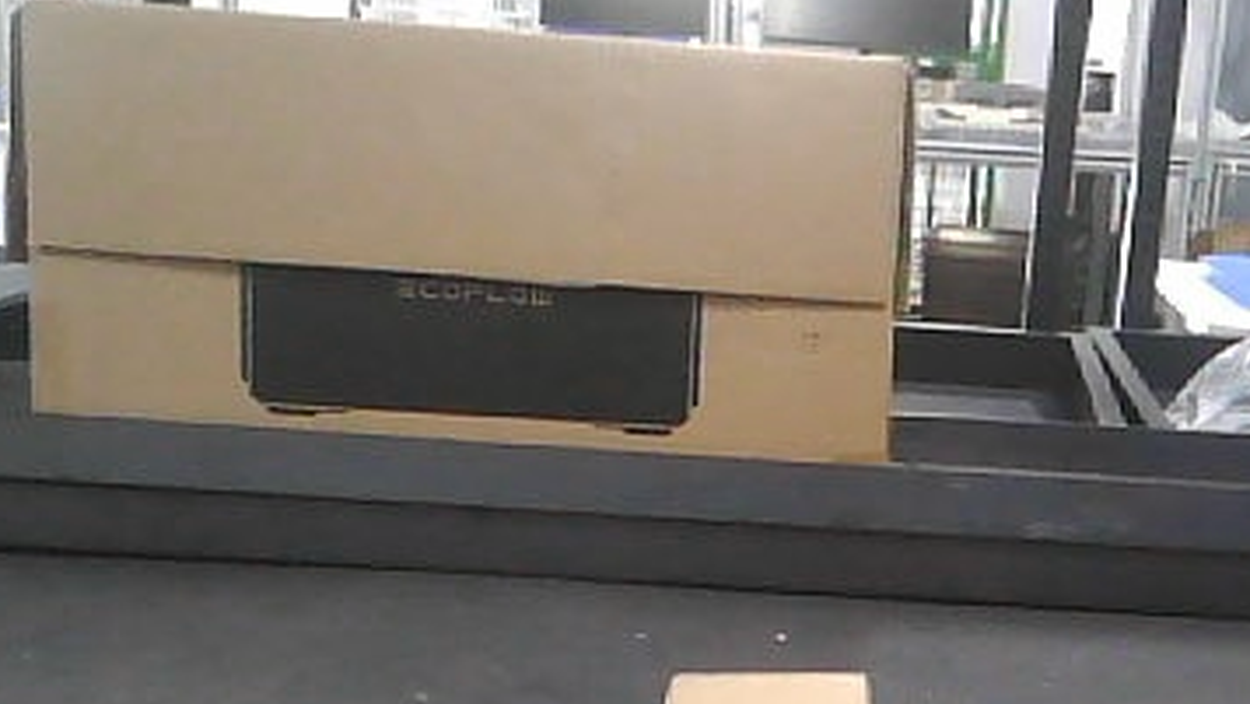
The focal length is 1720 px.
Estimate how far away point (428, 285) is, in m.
0.946
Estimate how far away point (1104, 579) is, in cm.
97.0
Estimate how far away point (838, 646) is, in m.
0.896
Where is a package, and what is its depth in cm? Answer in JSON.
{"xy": [309, 225], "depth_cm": 93.7}
